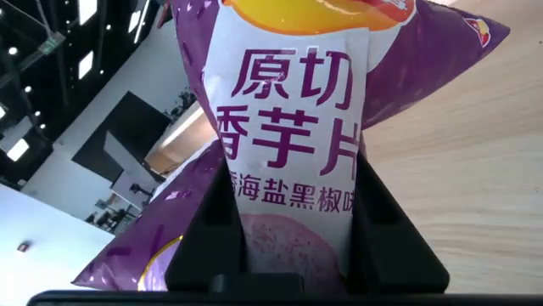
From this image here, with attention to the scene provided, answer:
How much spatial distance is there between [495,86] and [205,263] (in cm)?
34.9

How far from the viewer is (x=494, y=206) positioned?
9.07 inches

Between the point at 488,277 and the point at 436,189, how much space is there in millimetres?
91

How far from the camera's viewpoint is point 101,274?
0.11m

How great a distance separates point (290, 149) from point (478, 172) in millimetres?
257

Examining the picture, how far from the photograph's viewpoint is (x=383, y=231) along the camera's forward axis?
0.08 m

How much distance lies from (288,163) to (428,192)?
26.1cm

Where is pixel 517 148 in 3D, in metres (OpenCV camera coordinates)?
(0.213, -0.003, 0.242)

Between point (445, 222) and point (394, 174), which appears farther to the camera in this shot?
point (394, 174)

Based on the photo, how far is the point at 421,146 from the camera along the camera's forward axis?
323 millimetres

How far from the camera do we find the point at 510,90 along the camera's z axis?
10.94 inches

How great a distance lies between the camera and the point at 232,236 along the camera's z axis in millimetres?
76

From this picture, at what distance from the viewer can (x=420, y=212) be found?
27.7 centimetres

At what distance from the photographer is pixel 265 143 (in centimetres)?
7.7

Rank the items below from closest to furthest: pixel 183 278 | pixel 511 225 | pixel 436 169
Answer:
pixel 183 278, pixel 511 225, pixel 436 169

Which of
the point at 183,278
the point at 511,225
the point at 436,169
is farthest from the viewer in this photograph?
the point at 436,169

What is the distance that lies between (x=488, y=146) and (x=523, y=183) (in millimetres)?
49

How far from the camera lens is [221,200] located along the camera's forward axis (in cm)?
8.8

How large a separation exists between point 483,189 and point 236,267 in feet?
0.86

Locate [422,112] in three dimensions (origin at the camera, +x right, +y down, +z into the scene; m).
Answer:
(0.189, -0.049, 0.352)

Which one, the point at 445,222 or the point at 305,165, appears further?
the point at 445,222

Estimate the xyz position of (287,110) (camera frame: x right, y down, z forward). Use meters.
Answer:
(0.004, -0.011, 0.077)

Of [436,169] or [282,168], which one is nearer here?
[282,168]
